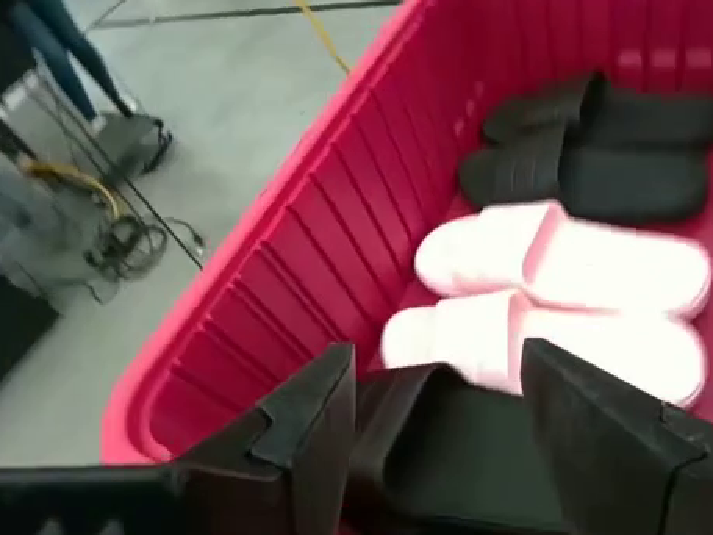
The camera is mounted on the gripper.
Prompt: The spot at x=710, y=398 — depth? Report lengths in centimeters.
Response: Looking through the camera, the spot at x=710, y=398 is about 34.8 cm away.

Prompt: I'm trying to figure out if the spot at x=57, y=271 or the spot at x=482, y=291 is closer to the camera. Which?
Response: Comparing the spot at x=57, y=271 with the spot at x=482, y=291, the nearer to the camera is the spot at x=482, y=291.

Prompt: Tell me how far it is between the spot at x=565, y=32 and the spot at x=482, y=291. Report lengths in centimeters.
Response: The vector from the spot at x=565, y=32 to the spot at x=482, y=291 has a length of 30.9 cm.

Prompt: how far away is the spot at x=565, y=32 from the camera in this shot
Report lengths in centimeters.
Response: The camera depth at the spot at x=565, y=32 is 53.2 cm.

